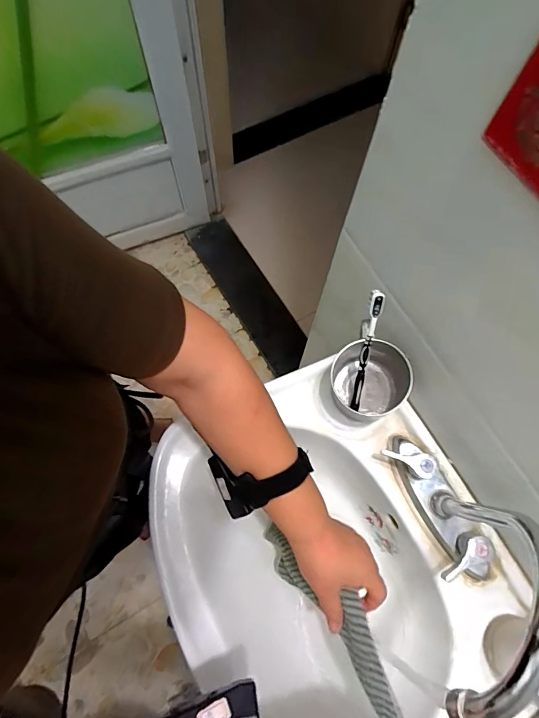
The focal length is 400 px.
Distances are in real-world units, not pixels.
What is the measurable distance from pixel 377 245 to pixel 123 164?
3.414ft

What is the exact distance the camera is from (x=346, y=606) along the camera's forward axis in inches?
15.74

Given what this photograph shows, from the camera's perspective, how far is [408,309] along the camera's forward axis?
0.442 metres

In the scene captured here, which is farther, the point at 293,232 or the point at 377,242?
the point at 293,232

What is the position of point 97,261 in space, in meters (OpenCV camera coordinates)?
(-0.117, -0.066, 0.274)

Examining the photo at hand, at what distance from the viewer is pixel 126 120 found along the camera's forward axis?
106.4 centimetres

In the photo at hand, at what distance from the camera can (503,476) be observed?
442 mm

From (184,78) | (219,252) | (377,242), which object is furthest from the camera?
(219,252)

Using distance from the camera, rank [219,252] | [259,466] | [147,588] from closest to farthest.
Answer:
[259,466]
[147,588]
[219,252]

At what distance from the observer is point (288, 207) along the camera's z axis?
174.4 centimetres

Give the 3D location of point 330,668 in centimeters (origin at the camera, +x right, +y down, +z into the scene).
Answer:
(7.7, 39.2, 51.1)

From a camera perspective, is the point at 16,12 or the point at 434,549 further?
the point at 16,12

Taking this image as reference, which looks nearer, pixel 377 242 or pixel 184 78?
pixel 377 242

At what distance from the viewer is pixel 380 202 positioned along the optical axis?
395 mm

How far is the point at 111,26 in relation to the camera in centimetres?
88.4

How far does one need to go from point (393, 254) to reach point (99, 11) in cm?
92.4

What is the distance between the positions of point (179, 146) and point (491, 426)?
1.119 m

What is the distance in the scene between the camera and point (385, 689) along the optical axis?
360 mm

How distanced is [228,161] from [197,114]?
40.4cm

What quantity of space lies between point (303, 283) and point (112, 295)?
1440mm

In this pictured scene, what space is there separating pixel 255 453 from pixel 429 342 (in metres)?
0.225

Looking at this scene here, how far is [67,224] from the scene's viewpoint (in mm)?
256

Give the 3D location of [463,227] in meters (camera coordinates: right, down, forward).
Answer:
(0.156, -0.106, 0.325)
